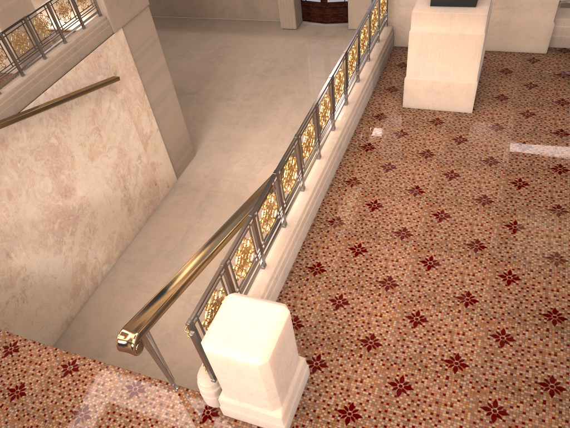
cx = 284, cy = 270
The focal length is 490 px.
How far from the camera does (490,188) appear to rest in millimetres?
4231

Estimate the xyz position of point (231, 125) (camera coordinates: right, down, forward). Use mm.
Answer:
(-1171, -3183, 10800)

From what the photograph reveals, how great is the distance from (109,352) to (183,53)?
372 inches

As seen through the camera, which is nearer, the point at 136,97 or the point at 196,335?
the point at 196,335

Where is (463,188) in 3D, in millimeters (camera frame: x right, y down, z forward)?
(1558, -716, 4271)

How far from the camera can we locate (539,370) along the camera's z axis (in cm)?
310

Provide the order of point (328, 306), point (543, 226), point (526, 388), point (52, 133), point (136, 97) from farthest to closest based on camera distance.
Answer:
point (136, 97) > point (52, 133) > point (543, 226) > point (328, 306) > point (526, 388)

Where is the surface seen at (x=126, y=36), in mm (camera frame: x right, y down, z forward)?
(-2473, -3648, 7658)

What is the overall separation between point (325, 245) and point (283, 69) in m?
9.44

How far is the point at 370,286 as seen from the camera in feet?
12.1

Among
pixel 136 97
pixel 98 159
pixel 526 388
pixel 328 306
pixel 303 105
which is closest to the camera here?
pixel 526 388

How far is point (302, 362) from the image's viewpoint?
3094 millimetres

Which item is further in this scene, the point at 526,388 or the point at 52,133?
the point at 52,133

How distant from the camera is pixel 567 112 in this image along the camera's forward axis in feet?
15.7

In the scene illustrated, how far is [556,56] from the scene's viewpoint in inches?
215

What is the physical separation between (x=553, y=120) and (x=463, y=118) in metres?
0.82

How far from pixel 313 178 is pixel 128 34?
5.28 m

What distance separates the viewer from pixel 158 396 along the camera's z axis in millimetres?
3311

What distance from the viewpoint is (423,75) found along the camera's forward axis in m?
4.87

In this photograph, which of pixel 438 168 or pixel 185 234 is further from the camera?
pixel 185 234

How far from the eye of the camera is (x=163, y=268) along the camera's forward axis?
8.22m

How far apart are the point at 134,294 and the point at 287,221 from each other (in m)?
4.78

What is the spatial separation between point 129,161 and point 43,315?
287 cm
